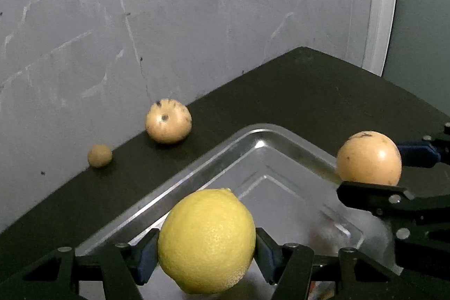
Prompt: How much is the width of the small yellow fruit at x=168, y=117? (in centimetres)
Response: 4.7

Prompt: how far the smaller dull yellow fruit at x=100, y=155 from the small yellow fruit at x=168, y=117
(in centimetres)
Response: 8.5

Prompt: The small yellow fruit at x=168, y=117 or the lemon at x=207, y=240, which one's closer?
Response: lemon

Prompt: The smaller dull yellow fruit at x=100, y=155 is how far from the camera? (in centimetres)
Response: 26.4

